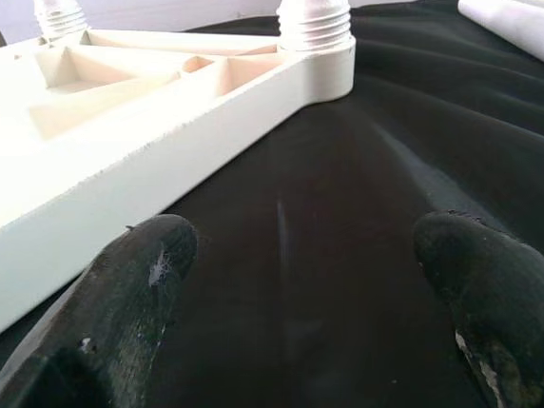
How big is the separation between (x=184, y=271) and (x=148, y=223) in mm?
15

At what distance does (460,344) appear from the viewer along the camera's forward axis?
8.0 centimetres

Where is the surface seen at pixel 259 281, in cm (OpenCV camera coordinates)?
(-0.5, 3.0, 15.1)

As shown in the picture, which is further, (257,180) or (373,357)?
(257,180)

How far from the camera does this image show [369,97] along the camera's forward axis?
276 mm

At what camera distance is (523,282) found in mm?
65

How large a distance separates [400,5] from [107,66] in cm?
37.9

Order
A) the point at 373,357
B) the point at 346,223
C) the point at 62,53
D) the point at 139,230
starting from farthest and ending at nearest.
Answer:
the point at 62,53, the point at 346,223, the point at 373,357, the point at 139,230

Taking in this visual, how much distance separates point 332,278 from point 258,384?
0.048 m

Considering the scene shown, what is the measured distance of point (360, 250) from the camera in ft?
0.512

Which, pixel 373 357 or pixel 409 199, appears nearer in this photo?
pixel 373 357

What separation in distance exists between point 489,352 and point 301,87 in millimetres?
216

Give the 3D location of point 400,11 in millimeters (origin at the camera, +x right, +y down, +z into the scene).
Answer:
(159, -237, 469)

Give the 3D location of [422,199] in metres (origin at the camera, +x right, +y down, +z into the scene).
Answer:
(0.069, -0.002, 0.176)

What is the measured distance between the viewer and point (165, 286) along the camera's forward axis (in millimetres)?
80

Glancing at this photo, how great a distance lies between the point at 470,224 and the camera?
0.083 meters

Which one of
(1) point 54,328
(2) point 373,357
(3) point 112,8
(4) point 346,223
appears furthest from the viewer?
(3) point 112,8

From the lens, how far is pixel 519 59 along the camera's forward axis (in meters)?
0.289

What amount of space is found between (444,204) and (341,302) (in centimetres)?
7.1

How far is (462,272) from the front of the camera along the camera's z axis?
7.9cm

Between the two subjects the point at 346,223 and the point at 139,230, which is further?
the point at 346,223

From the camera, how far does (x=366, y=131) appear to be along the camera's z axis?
236 mm

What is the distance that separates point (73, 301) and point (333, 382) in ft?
0.268
